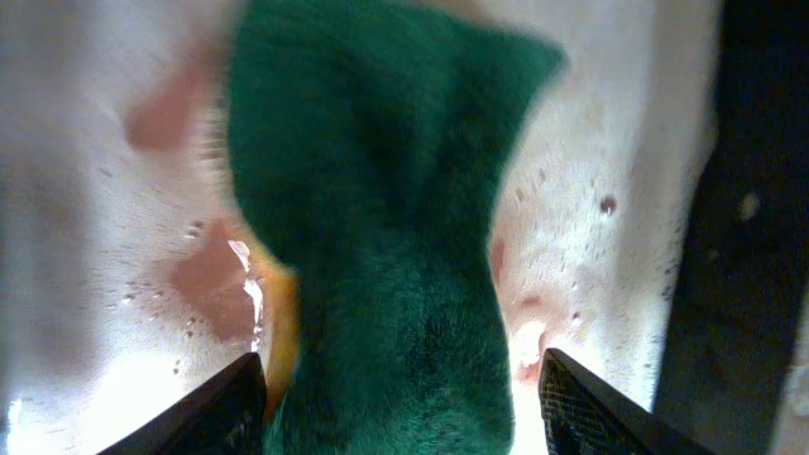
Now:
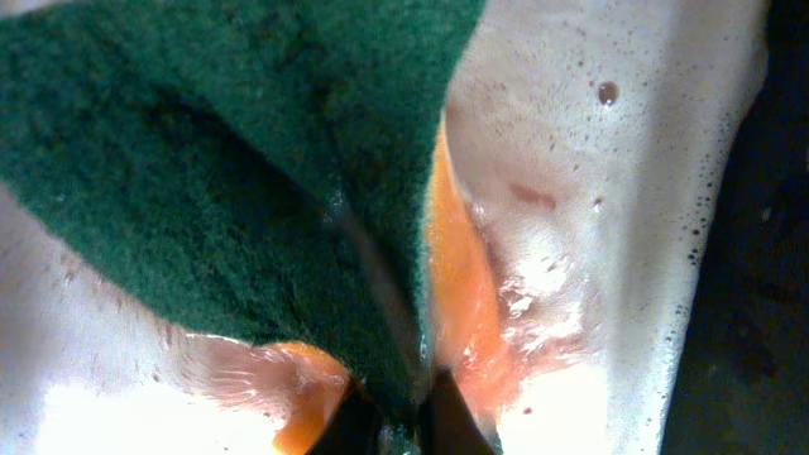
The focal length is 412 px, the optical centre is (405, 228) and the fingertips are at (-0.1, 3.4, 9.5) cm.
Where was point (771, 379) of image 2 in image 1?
[724, 394]
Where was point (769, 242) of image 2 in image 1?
[719, 274]
